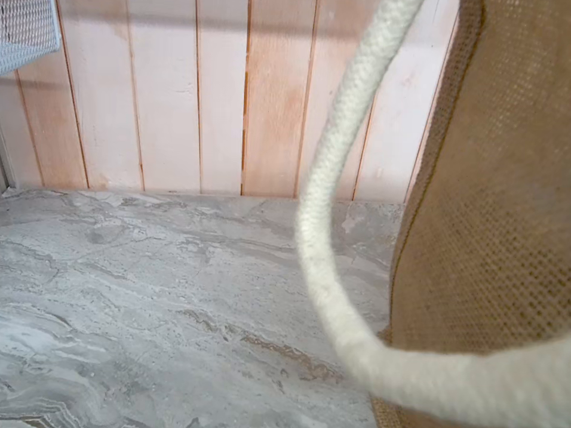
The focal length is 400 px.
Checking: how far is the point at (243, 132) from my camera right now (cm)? 45.9 cm
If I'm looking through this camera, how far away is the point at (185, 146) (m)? 0.459 m
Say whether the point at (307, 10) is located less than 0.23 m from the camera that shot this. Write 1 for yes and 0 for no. 0
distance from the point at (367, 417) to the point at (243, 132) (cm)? 31.6 cm
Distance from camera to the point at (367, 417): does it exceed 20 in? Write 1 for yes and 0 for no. 0
